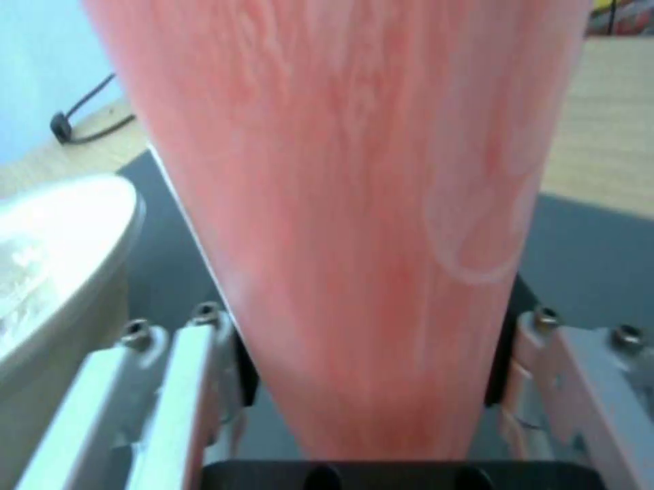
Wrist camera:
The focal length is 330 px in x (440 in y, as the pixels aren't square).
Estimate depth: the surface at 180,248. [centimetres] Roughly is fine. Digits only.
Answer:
27
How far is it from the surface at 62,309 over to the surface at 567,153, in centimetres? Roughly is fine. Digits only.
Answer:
31
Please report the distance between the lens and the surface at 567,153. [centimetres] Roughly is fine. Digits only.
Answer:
23
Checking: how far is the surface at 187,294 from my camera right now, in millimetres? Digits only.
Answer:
231
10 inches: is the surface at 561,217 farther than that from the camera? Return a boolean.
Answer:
False
